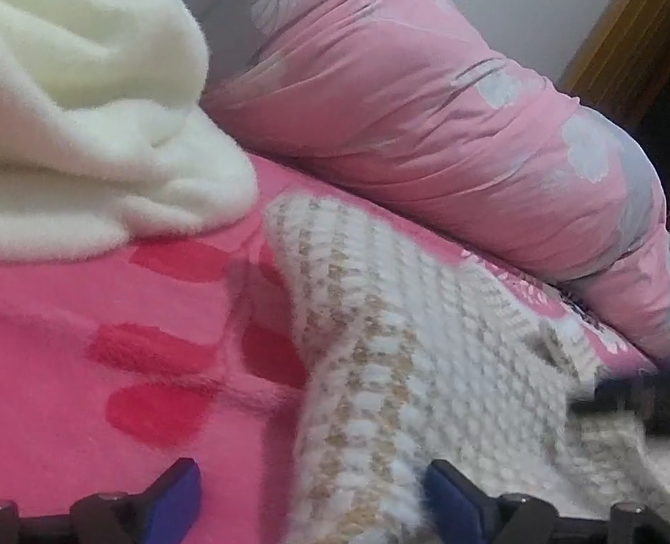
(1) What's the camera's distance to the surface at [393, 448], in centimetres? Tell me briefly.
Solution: Measured from the camera, the surface at [393, 448] is 13.6 centimetres away.
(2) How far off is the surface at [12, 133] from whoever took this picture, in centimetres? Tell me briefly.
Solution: The distance from the camera to the surface at [12, 133] is 16.8 centimetres.
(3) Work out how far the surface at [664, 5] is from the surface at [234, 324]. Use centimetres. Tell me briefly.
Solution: The surface at [664, 5] and the surface at [234, 324] sit about 271.7 centimetres from each other.
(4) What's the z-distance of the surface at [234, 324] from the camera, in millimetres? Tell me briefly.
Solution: The z-distance from the camera to the surface at [234, 324] is 226 millimetres.
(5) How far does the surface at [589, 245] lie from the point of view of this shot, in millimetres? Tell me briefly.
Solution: The distance from the camera to the surface at [589, 245] is 643 millimetres.
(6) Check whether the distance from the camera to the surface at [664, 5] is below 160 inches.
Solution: yes
